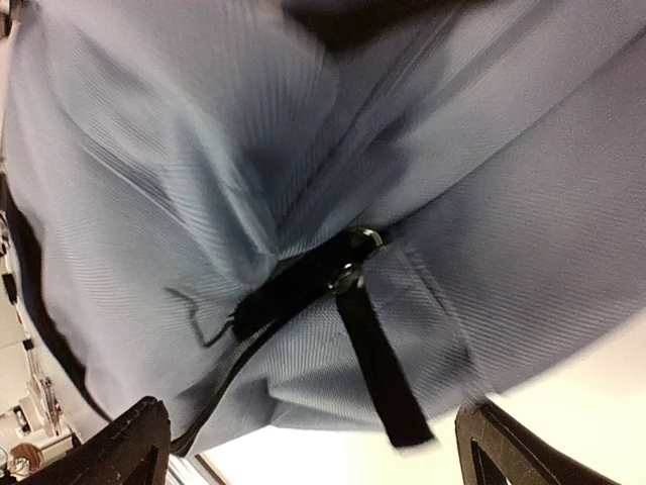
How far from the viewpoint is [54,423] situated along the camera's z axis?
27.58 inches

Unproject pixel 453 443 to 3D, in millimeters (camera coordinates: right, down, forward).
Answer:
(72, 103, 150)

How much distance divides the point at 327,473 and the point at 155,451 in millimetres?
164

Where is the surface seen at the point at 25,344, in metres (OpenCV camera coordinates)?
(-0.713, 0.247, 0.624)

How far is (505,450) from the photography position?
70 mm

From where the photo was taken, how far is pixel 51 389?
0.62m

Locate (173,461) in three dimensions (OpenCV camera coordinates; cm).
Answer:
(-15.3, 23.3, 30.1)

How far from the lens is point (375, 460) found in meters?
0.18

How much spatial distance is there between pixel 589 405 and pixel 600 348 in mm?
30

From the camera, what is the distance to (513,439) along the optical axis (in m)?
0.07

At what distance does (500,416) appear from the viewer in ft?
0.25

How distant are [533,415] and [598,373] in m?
0.04

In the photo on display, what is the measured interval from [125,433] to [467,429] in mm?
99

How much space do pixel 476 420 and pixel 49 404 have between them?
38.83 inches

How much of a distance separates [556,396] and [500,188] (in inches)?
3.89

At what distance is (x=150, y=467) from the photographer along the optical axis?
0.254 feet

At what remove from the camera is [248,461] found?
246 mm

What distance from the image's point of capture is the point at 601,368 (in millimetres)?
108
